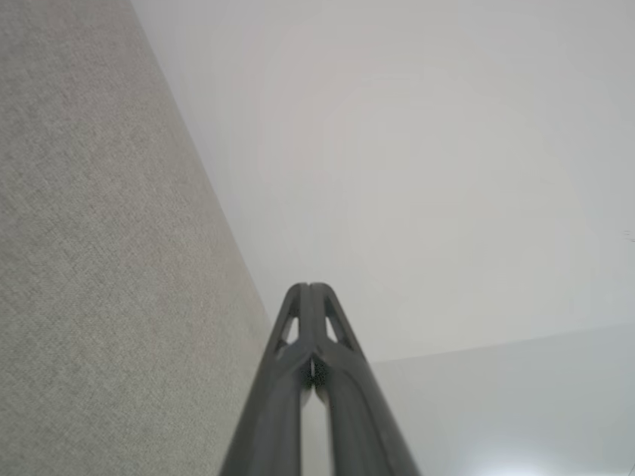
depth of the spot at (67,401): 16.3 centimeters
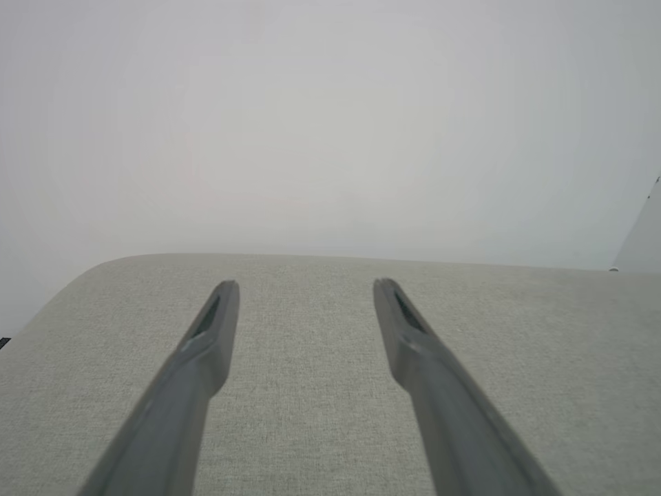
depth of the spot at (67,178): 47.7 centimeters
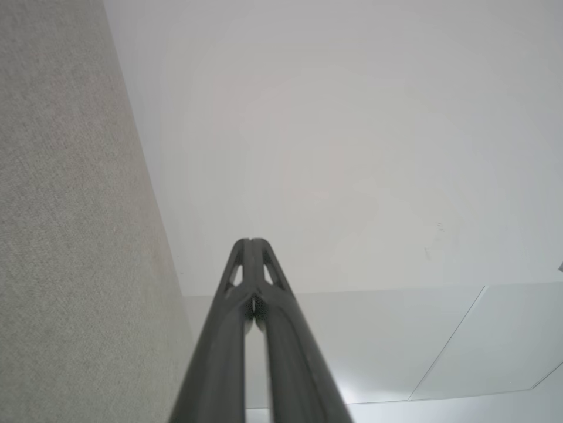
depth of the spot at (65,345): 18.2 centimeters
